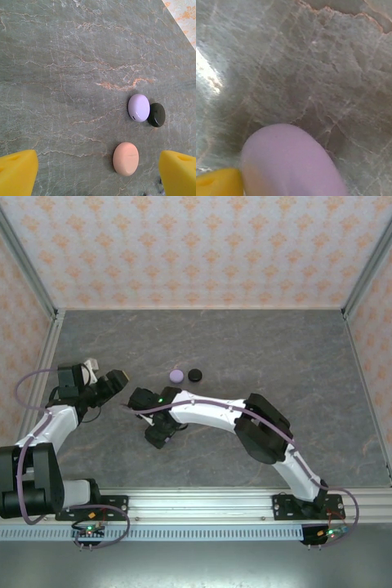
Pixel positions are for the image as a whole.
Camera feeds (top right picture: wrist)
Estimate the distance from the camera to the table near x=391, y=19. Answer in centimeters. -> 8.8 cm or so.
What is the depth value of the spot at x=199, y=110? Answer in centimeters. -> 10.5 cm from the camera.
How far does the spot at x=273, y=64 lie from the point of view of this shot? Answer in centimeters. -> It's about 9.7 cm away.
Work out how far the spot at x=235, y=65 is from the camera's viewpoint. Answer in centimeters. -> Maybe 9.8 cm.
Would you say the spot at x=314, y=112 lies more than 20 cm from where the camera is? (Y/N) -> N.
